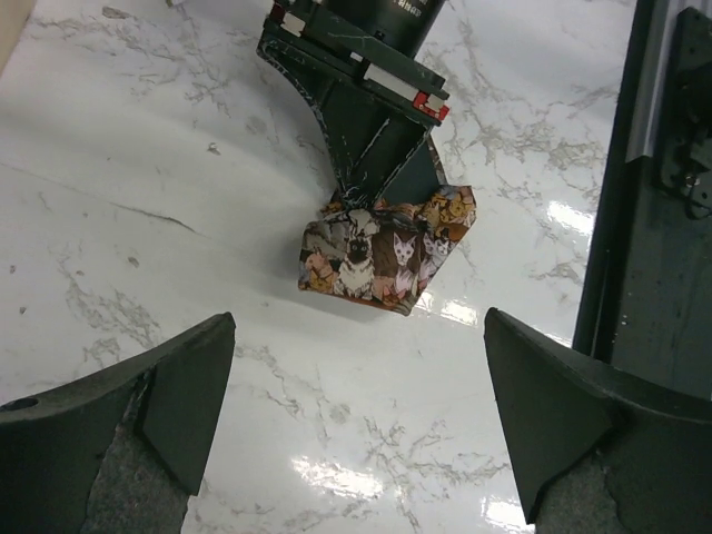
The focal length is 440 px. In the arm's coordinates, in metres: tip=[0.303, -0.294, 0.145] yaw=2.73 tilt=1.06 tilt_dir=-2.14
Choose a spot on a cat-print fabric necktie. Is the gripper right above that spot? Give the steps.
Cat-print fabric necktie: at (376, 256)
Spot straight below the gripper: (301, 331)
Gap right in the picture ~ 0.032 m
Gap up in the picture ~ 0.039 m
Picture right, in the arm's axes = (cos(yaw), sin(yaw)) = (cos(2.73), sin(2.73)) = (-0.916, 0.400)
Picture up, in the arm's axes = (-sin(yaw), cos(yaw)) = (-0.400, -0.916)
Move = gap right * picture right + gap up * picture up = 0.032 * (-0.916, 0.400) + 0.039 * (-0.400, -0.916) = (-0.045, -0.023) m
Target = tip + move = (0.303, -0.294) + (-0.045, -0.023) = (0.258, -0.317) m
Distance to move = sqrt((-0.045)**2 + (-0.023)**2) = 0.051 m
Lined up (within 0.02 m)? 0.051 >= 0.02, so no
